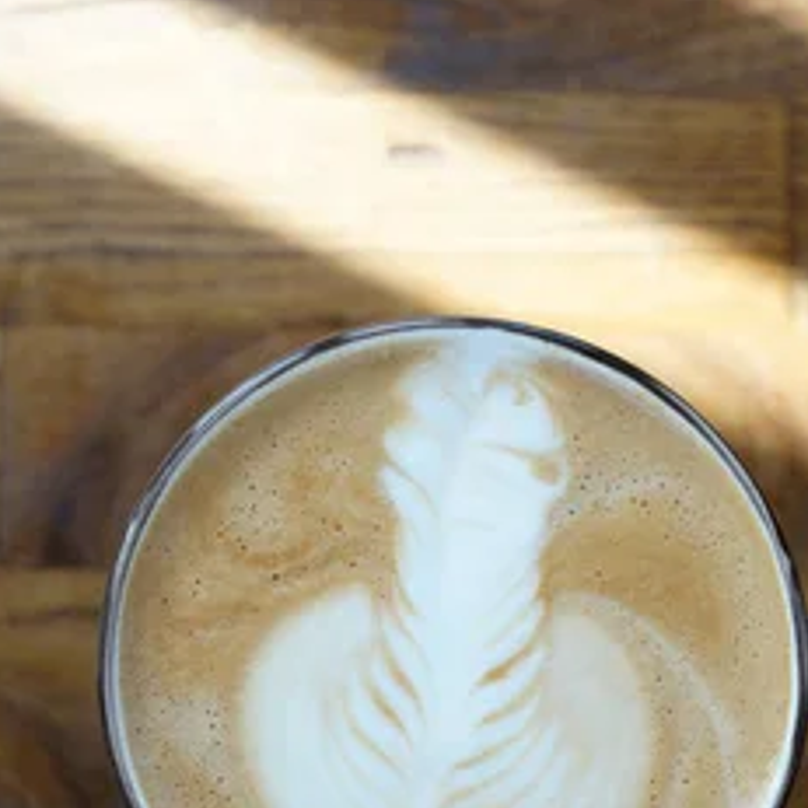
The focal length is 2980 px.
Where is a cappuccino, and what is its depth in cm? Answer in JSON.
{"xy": [452, 669], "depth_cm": 45.0}
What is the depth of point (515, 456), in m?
0.46
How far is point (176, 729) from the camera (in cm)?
45.3
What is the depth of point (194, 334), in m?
0.52
